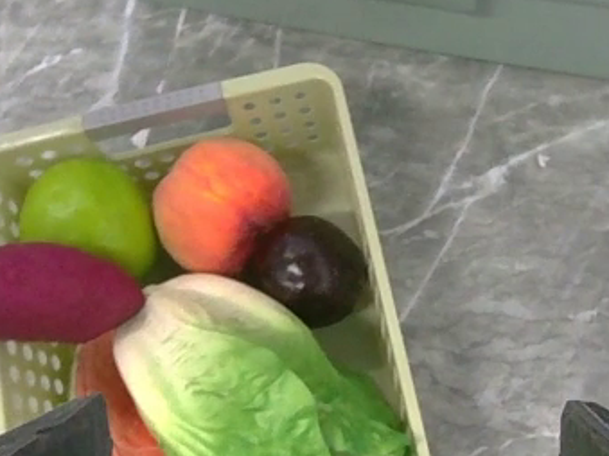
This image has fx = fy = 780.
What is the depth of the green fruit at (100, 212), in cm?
43.2
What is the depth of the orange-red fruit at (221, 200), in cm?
43.5
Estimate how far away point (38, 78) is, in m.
0.535
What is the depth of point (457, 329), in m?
0.471
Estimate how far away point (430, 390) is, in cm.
46.4
